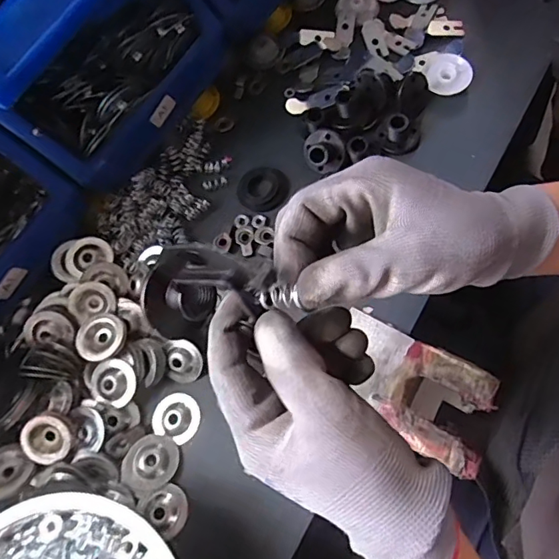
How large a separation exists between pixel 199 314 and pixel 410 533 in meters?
0.142

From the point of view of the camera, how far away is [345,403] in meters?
0.223

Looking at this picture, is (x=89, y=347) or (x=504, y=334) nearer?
(x=89, y=347)

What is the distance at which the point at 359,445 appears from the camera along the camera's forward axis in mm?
221

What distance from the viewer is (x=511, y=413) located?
0.470m

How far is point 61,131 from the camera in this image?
17.74 inches

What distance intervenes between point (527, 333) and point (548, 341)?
0.068 ft

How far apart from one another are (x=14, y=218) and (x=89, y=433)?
20.0 centimetres

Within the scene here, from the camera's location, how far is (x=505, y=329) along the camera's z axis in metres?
0.486

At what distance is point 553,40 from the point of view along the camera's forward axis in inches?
16.43

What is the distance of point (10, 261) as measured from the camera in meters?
0.451

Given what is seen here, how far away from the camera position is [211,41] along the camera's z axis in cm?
47.3

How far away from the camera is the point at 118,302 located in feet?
1.485

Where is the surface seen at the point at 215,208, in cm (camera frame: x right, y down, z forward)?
(-6.0, -7.2, 48.7)

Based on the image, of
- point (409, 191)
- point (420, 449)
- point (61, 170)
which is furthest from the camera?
point (61, 170)

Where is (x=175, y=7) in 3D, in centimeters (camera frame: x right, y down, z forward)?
(-9.4, -24.9, 43.7)

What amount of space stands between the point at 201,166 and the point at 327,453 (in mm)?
343

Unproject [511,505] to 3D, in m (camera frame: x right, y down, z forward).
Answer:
(0.211, 0.202, 0.449)

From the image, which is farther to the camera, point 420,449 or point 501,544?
point 501,544

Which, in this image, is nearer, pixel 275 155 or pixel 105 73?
pixel 105 73

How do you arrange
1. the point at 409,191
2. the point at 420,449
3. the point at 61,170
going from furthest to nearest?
1. the point at 61,170
2. the point at 420,449
3. the point at 409,191

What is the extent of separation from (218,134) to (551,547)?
0.449 metres

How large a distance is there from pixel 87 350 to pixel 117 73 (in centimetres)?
23.7
